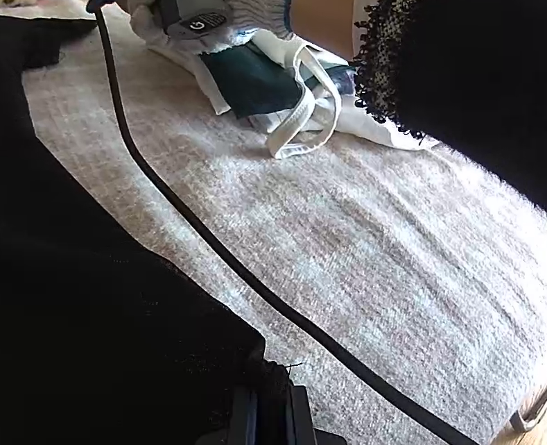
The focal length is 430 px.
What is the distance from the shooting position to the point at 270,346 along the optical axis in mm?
157

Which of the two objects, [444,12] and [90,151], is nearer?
[444,12]

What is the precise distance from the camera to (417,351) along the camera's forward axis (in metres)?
0.183

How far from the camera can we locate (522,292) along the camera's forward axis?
26.2cm

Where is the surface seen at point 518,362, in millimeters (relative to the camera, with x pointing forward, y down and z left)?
(205, 75, -141)

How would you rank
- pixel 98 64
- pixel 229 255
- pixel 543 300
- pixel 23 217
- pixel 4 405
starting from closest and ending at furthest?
pixel 4 405, pixel 23 217, pixel 229 255, pixel 543 300, pixel 98 64

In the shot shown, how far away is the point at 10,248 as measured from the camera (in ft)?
0.443

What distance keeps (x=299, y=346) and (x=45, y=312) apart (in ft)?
0.315

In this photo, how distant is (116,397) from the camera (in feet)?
0.371

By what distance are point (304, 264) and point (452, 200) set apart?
17.9cm

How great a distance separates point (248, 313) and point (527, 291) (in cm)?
21.8

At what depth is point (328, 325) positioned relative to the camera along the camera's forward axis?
7.02 inches

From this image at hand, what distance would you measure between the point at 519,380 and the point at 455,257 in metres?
0.089

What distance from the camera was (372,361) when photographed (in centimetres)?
17.0

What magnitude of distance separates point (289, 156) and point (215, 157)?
53 mm

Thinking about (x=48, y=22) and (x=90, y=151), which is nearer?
(x=90, y=151)

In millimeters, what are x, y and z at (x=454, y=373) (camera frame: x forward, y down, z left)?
(182, 69, -87)

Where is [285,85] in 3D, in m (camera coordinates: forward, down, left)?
(0.269, -0.089, -0.008)

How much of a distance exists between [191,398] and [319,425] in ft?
0.162

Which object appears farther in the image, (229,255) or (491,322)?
(491,322)

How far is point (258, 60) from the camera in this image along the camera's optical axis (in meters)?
0.294

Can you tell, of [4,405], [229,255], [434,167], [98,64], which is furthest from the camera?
[434,167]

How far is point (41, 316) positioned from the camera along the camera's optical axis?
0.407 ft
